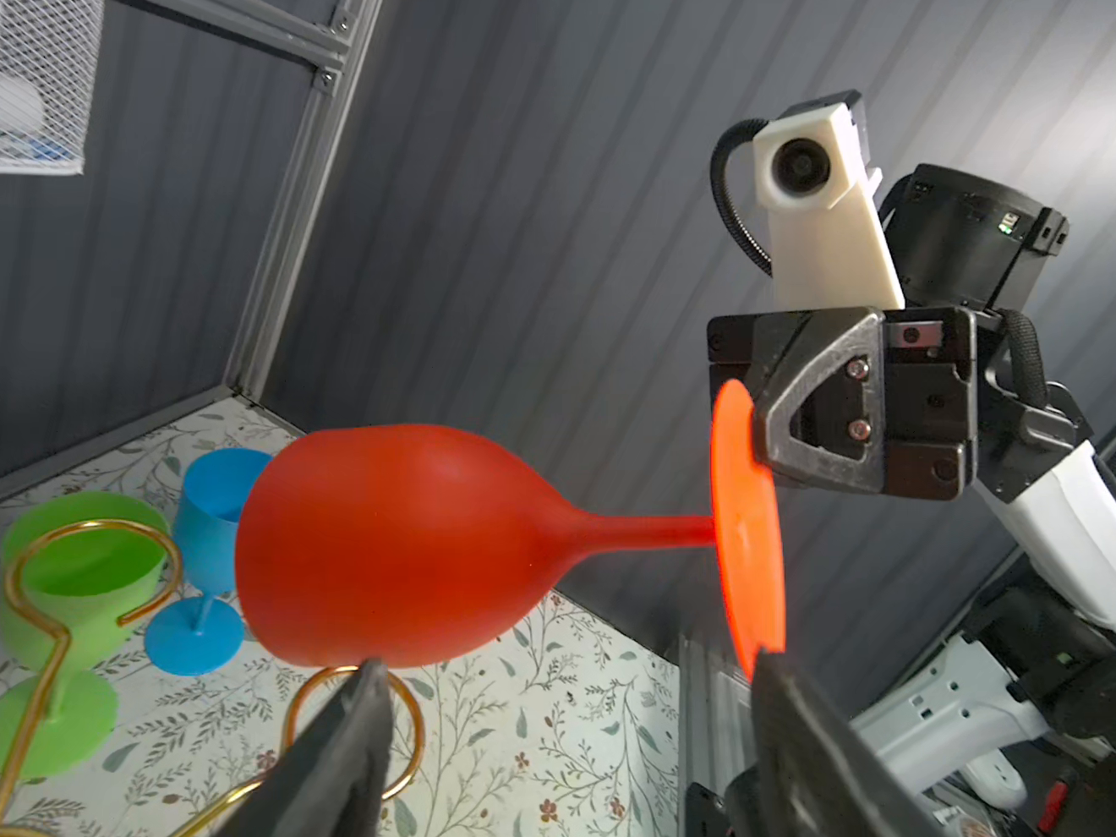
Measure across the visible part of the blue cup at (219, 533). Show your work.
Actual size ≈ 18.6 cm
Opposite edges: (184, 676), (240, 448)
Apparent size = √((240 - 184)² + (676 - 448)²) = 235 px
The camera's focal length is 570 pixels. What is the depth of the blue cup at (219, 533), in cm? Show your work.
Depth = focal length × actual size / apparent size = 570 × 18.6 / 235 = 45.1 cm
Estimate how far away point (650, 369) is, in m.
0.731
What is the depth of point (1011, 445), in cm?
29.2
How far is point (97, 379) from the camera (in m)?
0.612
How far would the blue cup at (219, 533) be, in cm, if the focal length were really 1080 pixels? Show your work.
Depth = focal length × actual size / apparent size = 1080 × 18.6 / 235 = 85.5 cm
